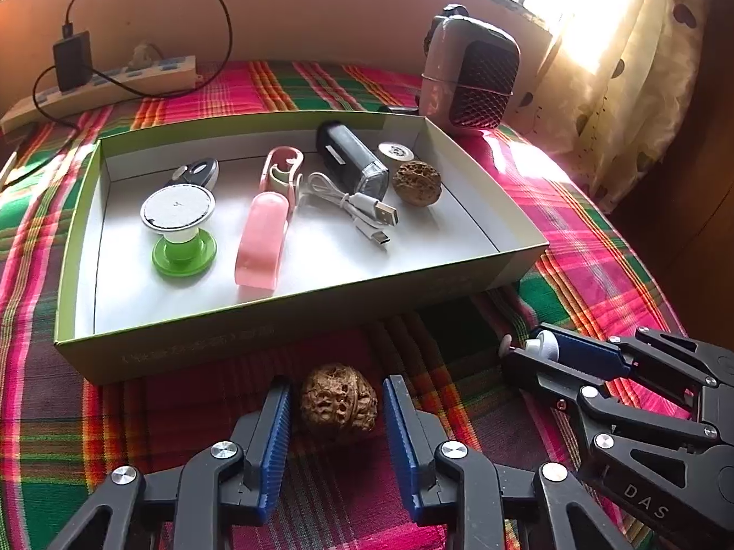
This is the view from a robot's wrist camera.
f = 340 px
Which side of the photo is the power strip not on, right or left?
right
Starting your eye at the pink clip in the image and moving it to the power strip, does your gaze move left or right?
left
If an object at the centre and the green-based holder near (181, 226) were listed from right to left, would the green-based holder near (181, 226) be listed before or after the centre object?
after
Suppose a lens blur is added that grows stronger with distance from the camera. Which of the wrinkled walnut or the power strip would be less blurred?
the wrinkled walnut
